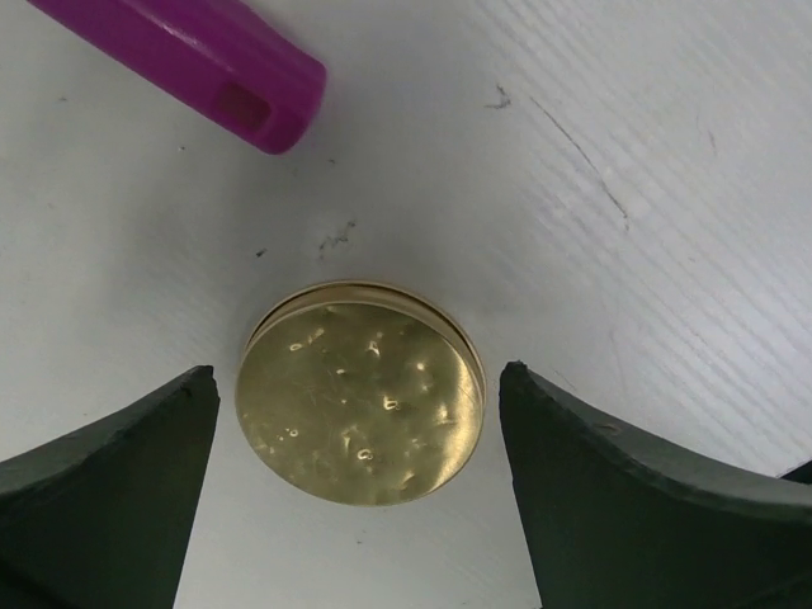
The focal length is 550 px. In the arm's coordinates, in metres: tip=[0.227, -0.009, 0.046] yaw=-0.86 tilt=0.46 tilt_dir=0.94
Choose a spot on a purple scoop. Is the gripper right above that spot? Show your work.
Purple scoop: pixel (198, 45)
Where the gripper would land: (366, 338)
Error right in the picture: about -0.038 m
Error up in the picture: about 0.082 m
Picture right, in the arm's axes = (cos(yaw), sin(yaw)) = (cos(-0.86), sin(-0.86)) = (0.652, -0.758)
Picture up, in the arm's axes = (-sin(yaw), cos(yaw)) = (0.758, 0.652)
Move = error right * picture right + error up * picture up = -0.038 * (0.652, -0.758) + 0.082 * (0.758, 0.652) = (0.037, 0.082) m
New position = tip + move = (0.227, -0.009) + (0.037, 0.082) = (0.264, 0.073) m
Length of the move = sqrt(0.037^2 + 0.082^2) = 0.090 m
Lined up (within 0.02 m)? 0.090 >= 0.02, so no
